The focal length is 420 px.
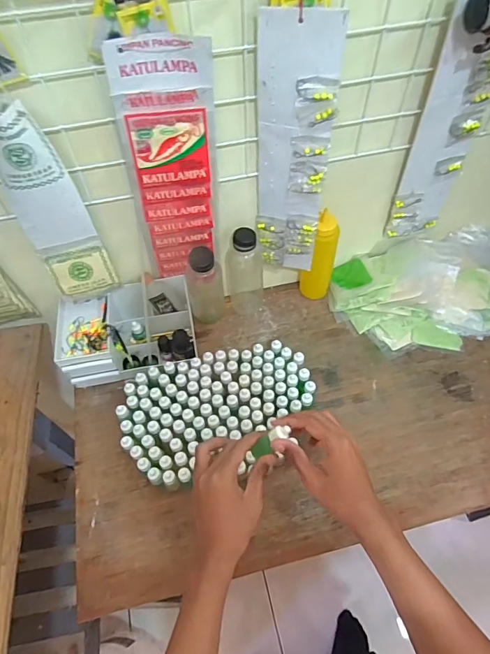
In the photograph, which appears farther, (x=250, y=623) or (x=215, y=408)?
(x=250, y=623)

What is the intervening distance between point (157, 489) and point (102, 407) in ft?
0.59

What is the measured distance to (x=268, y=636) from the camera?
3.648 feet

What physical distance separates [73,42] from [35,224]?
238 mm

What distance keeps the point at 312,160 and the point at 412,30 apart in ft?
0.62

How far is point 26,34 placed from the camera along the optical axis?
0.43m

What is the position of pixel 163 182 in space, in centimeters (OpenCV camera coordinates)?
(-11.1, -19.7, 57.0)

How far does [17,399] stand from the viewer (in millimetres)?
651

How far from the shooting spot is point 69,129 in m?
0.51

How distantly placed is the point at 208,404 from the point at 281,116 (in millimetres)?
440

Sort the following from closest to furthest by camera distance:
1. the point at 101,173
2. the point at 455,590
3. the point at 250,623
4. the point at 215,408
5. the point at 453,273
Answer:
the point at 101,173
the point at 215,408
the point at 453,273
the point at 455,590
the point at 250,623

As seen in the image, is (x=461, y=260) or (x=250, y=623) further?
(x=250, y=623)

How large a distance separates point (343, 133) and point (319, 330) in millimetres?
354

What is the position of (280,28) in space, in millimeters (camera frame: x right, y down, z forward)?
(39, -329, 460)

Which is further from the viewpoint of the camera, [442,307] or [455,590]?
[455,590]

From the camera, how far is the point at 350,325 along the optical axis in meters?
0.81

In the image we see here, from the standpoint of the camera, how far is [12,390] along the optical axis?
0.67 metres

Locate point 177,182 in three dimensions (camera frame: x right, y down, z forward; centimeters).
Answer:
(-9.3, -19.9, 57.3)

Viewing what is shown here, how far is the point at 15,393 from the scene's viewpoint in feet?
2.17

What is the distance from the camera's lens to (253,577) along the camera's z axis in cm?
163.5

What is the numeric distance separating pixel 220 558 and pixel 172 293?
1.528ft

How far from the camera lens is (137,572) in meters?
0.60

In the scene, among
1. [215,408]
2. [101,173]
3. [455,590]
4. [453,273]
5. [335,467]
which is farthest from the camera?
[455,590]
